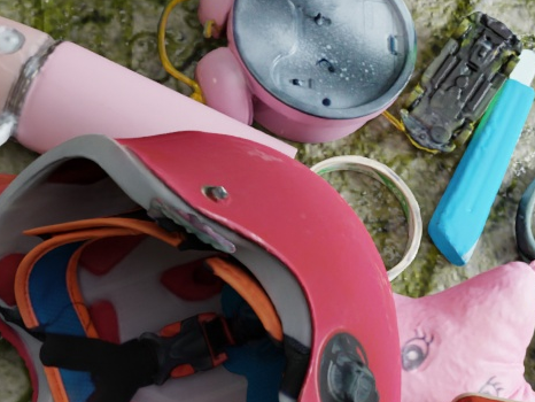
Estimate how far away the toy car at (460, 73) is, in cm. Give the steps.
Opposite edges: (501, 21), (417, 147)
True span ~ 10.0 cm
Span in pixels = sqrt((501 - 417)**2 + (147 - 21)**2) = 151 px
Focal length ~ 1050 px
Depth = focal length * true span / span in pixels = 1050 * 10.0 / 151 = 69.5 cm
